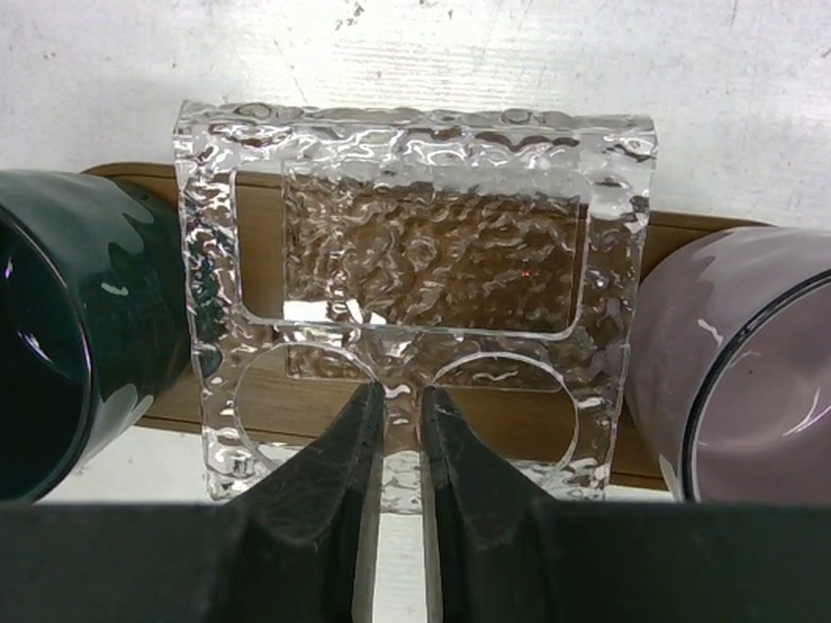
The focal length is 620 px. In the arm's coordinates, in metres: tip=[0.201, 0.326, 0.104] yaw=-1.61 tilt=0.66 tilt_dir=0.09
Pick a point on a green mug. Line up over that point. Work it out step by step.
Green mug: at (52, 337)
Going straight down, the gripper lands at: (400, 401)
Gap right in the image ~ -0.137 m
Gap up in the image ~ -0.003 m
Image right, in the arm's axes = (cos(yaw), sin(yaw)) = (cos(-1.61), sin(-1.61)) = (-0.039, -0.999)
Image up, in the arm's axes = (-sin(yaw), cos(yaw)) = (0.999, -0.039)
Move = gap right * image right + gap up * image up = -0.137 * (-0.039, -0.999) + (-0.003) * (0.999, -0.039) = (0.002, 0.137) m
Goal = tip + move = (0.201, 0.326) + (0.002, 0.137) = (0.203, 0.463) m
Length of the move = sqrt(0.002**2 + 0.137**2) = 0.137 m
Lined up before the move (within 0.02 m)? 0.137 >= 0.02, so no
